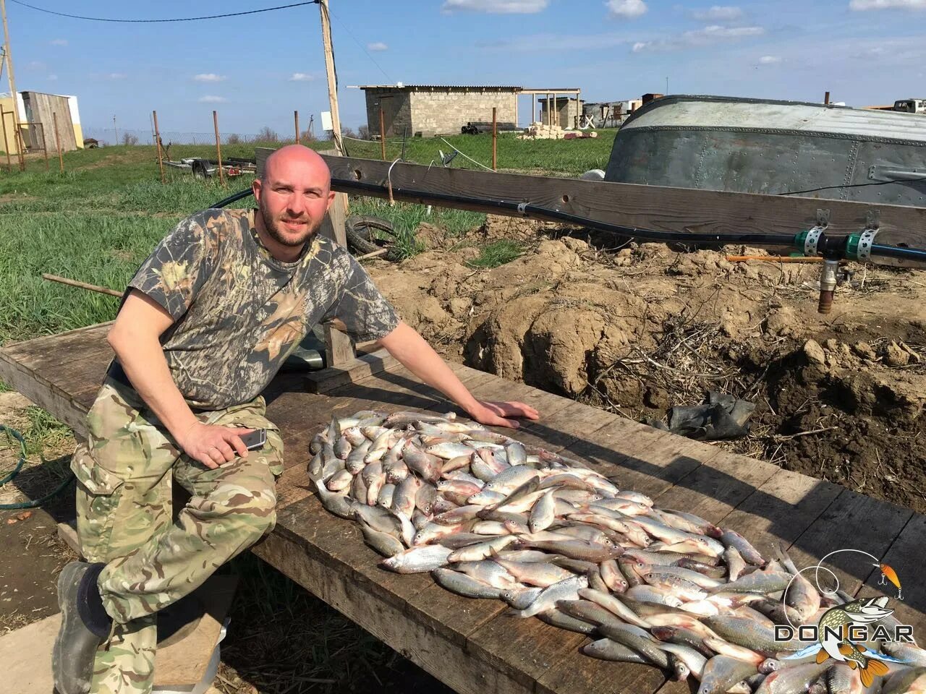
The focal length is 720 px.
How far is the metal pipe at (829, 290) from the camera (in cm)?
246.1
